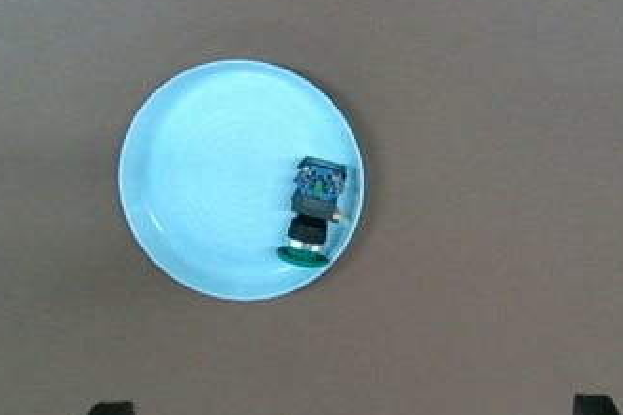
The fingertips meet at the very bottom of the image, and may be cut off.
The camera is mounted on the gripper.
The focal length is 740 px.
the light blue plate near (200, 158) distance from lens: 57.1 cm
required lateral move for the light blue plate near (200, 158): Left
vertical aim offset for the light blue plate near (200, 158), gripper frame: 0.6 cm up
